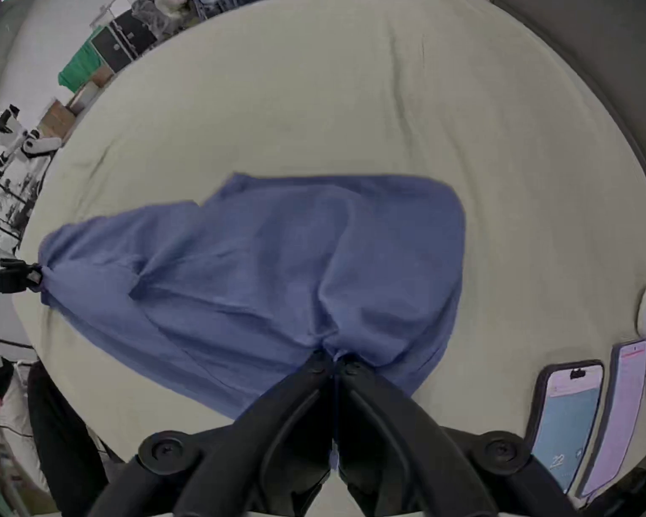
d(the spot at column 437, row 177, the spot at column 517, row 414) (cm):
20.9
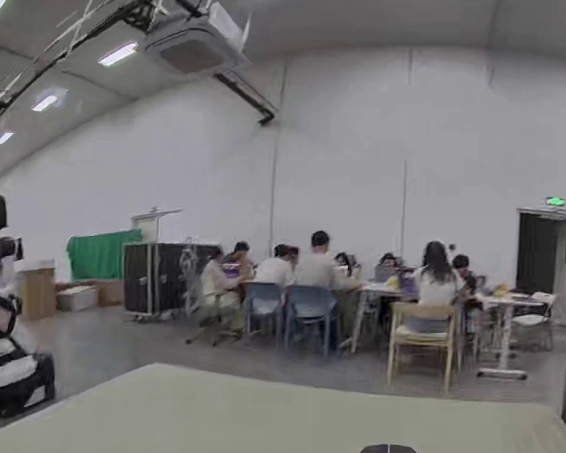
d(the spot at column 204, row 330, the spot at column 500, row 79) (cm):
681.4
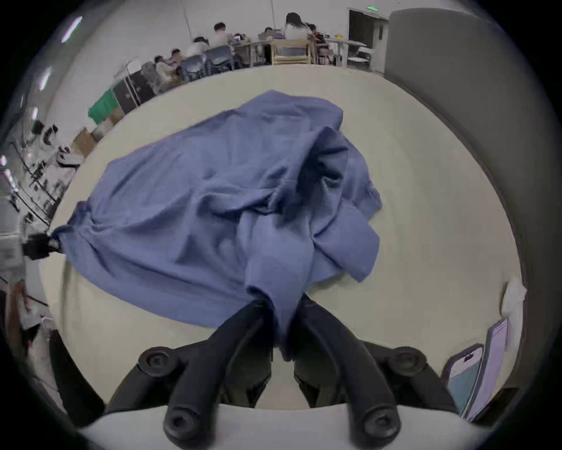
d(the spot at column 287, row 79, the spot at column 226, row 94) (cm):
24.8
